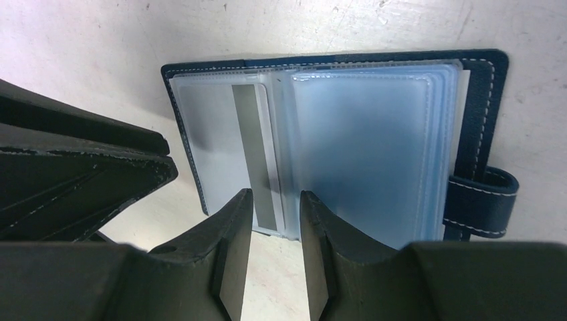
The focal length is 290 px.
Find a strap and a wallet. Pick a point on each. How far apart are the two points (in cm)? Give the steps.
Strap: at (479, 204), depth ≈ 10.2 cm
Wallet: at (361, 128), depth ≈ 11.5 cm
Gap across the image ≈ 4.8 cm
Depth gap = 11.5 - 10.2 = 1.3 cm
Total distance = √(gap across the image² + depth gap²) = √(4.8² + 1.3²) = 5.0 cm
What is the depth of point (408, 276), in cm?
3.4
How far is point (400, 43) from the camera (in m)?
0.106
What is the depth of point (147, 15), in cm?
16.2
